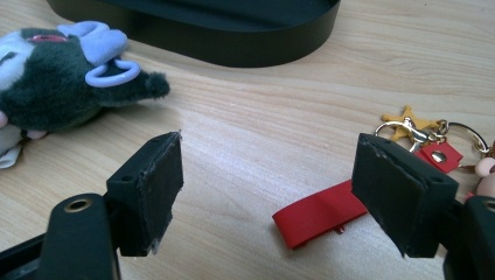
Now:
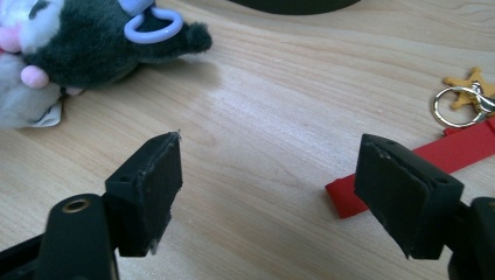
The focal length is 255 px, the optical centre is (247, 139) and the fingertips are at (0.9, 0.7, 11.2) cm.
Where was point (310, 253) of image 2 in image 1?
out of view
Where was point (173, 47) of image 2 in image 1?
[131, 92]
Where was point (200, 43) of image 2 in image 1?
[157, 89]
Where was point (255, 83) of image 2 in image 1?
[210, 124]
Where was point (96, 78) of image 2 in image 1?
[55, 120]
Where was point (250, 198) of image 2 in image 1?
[199, 233]
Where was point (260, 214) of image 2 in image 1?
[209, 249]
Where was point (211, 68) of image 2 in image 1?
[171, 112]
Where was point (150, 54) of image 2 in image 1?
[108, 97]
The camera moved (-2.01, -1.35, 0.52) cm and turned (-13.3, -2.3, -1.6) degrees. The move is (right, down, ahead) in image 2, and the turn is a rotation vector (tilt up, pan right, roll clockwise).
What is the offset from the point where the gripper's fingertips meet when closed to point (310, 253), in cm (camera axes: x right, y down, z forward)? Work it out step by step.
In image 1: out of view, so can't triangulate
Depth ≈ 11.3 cm
Right of the camera = (x - centre x) × depth / focal length = (310 - 247) × 11.3 / 255 = 2.8 cm
Down from the camera = (y - centre y) × depth / focal length = (253 - 139) × 11.3 / 255 = 5.1 cm
From the fingertips = (right, down, depth) - fingertips = (2.8, 5.1, 11.3) - (0.9, 0.7, 11.2) = (1.9, 4.4, 0.1) cm
Between the fingers? no
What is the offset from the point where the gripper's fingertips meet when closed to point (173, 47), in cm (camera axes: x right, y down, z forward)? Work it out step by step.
In image 1: (131, 92)
Lens distortion: small
With the camera's turn undone = (131, 92) rotated by (13.3, 2.3, 1.6) degrees = (137, 25)
Shift in x = 137 - 173 = -36 px
Pixels from centre = 137 - 247 = -110 px
Depth = (focal length × move right - pixels from centre × move ahead) / shift = (255 × (-2.01) - (-110) × 0.52) / (-36) = (-512.55 - (-57.2)) / (-36) = -455.35 / (-36) = 12.6 cm
Right of the camera = (x - centre x) × depth / focal length = (173 - 247) × 12.6 / 255 = -3.7 cm
Down from the camera = (y - centre y) × depth / focal length = (47 - 139) × 12.6 / 255 = -4.5 cm
From the fingertips = (right, down, depth) - fingertips = (-3.7, -4.5, 12.6) - (0.9, 0.7, 11.2) = (-4.6, -5.2, 1.4) cm
Between the fingers? no
